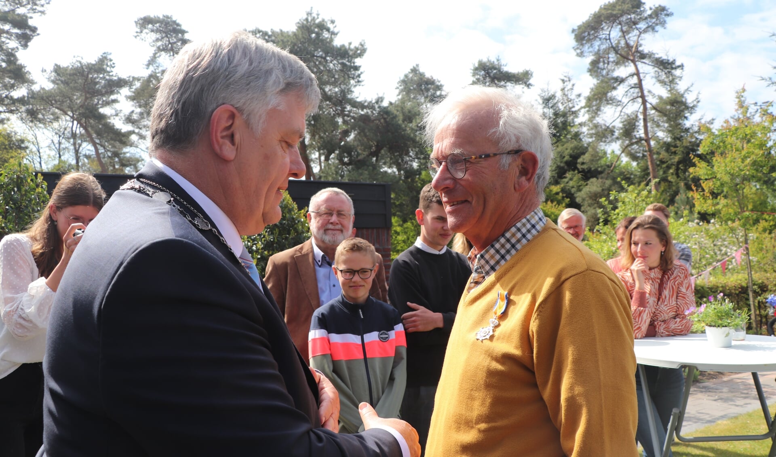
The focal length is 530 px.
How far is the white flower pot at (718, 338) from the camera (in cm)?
391.8
